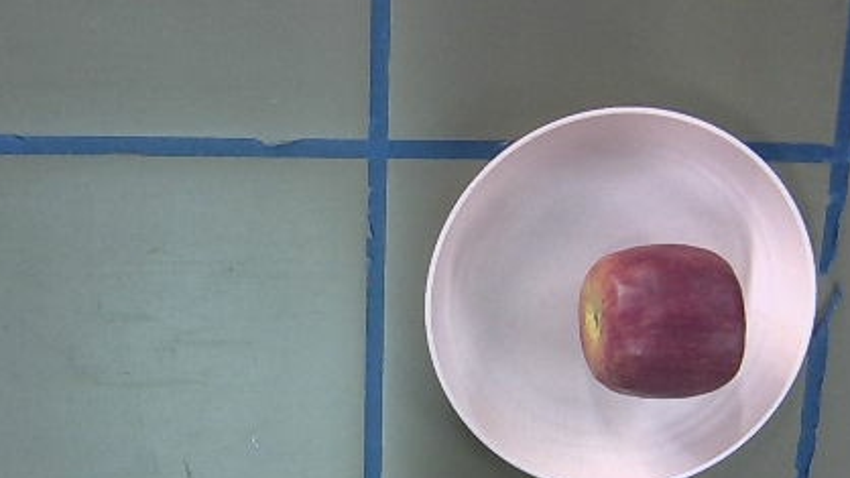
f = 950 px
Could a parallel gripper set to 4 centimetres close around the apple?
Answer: no
